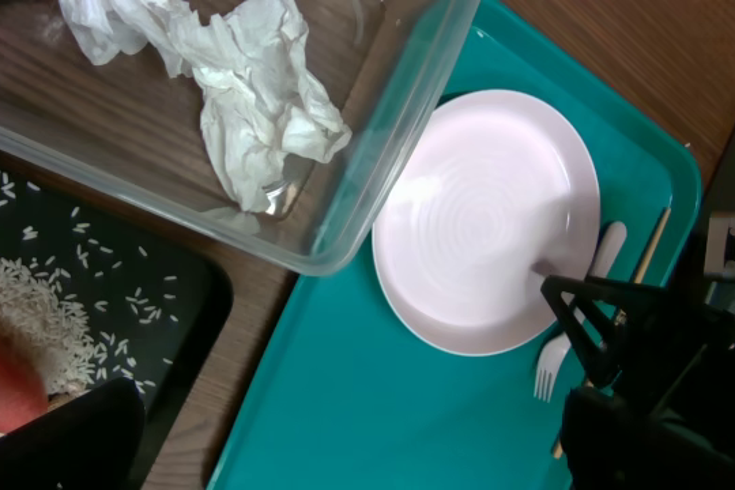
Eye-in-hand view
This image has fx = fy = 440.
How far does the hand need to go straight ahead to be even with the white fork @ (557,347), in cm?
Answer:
Approx. 21.9 centimeters.
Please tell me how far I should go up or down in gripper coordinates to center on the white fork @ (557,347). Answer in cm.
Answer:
The gripper's vertical error to the white fork @ (557,347), expressed in its own frame, is 16.2 centimeters down.
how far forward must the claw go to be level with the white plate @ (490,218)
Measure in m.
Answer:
0.233 meters along the approach axis.
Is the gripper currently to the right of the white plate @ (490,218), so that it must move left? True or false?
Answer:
False
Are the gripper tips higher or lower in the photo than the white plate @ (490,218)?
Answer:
In the photo, the gripper tips appear lower than the white plate @ (490,218).
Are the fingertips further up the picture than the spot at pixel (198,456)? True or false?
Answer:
True.
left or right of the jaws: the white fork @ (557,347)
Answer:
The white fork @ (557,347)? right.
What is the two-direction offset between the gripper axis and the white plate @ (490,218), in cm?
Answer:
It's 10.1 centimeters to the right and 5.3 centimeters down.
